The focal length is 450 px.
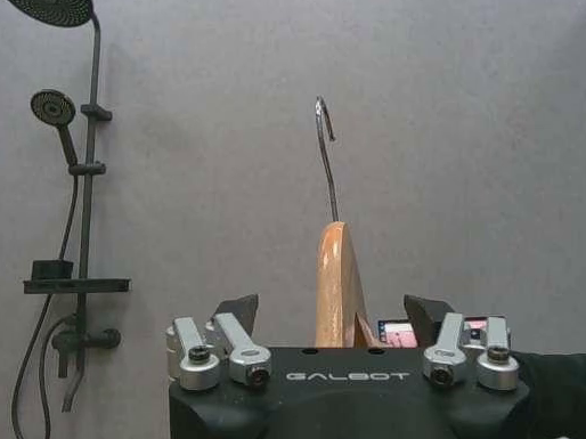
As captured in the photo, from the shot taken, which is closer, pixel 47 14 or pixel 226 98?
pixel 47 14

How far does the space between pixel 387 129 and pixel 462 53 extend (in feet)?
1.209

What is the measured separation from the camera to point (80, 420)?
4.522 feet

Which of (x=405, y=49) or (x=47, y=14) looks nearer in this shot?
(x=47, y=14)

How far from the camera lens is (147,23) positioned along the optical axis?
5.013ft

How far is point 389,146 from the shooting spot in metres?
1.416

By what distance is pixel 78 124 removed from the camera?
149.7 centimetres

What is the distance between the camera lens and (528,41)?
142.6 cm

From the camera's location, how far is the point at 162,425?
4.463 feet

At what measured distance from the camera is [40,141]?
1.499 metres

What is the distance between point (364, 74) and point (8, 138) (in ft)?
3.963

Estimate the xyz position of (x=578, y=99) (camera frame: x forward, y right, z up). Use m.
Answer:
(1.391, 0.929, 0.390)

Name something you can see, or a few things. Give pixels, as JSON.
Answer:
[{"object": "wooden hanger", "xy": [338, 284]}]

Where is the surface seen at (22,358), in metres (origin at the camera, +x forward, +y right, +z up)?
(1.413, -0.838, -0.430)

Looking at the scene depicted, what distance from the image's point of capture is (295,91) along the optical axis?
1.460 metres

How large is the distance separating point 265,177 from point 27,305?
2.781 ft

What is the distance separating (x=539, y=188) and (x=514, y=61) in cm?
43.4
